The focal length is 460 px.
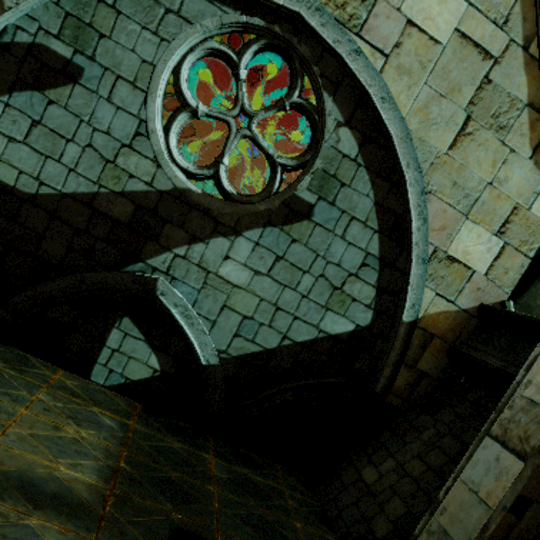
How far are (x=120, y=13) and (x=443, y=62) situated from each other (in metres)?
5.13

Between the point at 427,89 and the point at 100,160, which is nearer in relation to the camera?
the point at 100,160

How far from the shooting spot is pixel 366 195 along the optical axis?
825 centimetres

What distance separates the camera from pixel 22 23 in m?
7.20

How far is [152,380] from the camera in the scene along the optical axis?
7.76 m

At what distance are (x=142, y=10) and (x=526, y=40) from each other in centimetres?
619

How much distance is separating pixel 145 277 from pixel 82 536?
428 centimetres

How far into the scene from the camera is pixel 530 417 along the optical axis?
4.54 meters

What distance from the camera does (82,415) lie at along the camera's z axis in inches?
250

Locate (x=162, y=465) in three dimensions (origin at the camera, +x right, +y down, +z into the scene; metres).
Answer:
(-1.56, 2.81, 6.13)

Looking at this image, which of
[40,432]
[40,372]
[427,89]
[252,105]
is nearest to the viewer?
[40,432]

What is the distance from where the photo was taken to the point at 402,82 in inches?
320

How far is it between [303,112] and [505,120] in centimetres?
346

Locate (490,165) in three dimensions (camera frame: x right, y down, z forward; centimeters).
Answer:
(379, -173, 850)

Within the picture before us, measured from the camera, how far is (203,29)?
7625 millimetres

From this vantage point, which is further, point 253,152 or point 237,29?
point 253,152

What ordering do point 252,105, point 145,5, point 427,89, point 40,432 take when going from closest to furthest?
point 40,432, point 145,5, point 427,89, point 252,105

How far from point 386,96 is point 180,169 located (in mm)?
3554

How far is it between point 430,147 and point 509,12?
92.6 inches

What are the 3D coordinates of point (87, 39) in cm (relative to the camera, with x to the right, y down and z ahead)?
(-276, -337, 736)

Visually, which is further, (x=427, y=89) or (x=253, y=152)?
(x=253, y=152)

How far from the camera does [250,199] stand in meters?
8.03

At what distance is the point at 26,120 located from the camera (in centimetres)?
729
